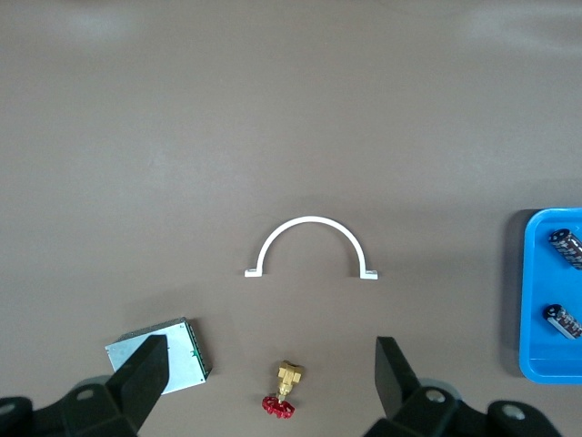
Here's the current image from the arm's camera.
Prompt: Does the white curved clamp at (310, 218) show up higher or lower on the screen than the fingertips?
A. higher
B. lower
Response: A. higher

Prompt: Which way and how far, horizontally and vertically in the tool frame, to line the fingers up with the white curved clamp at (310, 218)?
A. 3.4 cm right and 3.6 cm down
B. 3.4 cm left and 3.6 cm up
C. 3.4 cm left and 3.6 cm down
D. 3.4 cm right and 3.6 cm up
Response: D. 3.4 cm right and 3.6 cm up

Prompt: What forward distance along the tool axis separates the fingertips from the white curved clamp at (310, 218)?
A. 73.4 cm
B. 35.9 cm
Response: B. 35.9 cm

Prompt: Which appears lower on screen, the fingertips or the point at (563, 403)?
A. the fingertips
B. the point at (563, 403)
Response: B. the point at (563, 403)

